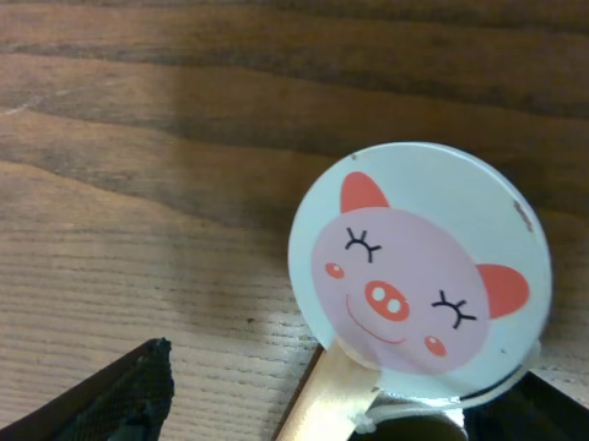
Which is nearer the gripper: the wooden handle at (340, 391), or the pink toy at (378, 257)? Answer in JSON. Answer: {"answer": "wooden handle"}
